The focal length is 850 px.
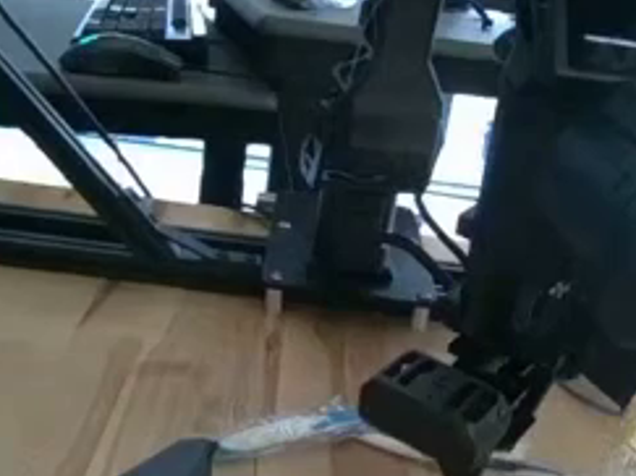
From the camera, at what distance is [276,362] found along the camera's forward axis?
21.22 inches

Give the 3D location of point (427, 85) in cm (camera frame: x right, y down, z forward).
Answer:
(7.2, -9.8, 55.8)

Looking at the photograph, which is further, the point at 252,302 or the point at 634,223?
the point at 252,302

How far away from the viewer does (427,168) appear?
589 millimetres

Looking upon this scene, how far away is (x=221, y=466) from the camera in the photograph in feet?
1.410

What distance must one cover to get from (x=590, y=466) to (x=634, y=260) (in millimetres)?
256

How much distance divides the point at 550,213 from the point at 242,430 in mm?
239

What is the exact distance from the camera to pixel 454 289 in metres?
0.634

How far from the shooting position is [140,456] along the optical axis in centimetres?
42.9

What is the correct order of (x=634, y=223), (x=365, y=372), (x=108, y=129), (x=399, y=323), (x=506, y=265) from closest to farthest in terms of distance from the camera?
1. (x=634, y=223)
2. (x=506, y=265)
3. (x=365, y=372)
4. (x=399, y=323)
5. (x=108, y=129)

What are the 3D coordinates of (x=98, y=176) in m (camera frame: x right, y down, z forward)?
(-0.152, -0.041, 0.605)

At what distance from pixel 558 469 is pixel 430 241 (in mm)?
264

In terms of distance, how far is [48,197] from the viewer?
71.8 cm

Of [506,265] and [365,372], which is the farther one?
[365,372]

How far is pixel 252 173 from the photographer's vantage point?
100.5cm

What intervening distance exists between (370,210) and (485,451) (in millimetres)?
313

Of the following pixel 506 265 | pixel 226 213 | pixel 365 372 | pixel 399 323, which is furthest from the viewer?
pixel 226 213

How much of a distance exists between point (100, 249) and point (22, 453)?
0.755 ft

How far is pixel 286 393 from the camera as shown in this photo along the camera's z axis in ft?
1.652

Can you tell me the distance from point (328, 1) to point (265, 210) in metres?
0.394

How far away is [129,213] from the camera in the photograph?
2.026 feet

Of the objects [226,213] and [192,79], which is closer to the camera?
[226,213]

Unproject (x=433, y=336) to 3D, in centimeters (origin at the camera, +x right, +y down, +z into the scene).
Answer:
(8.3, 7.1, 59.9)
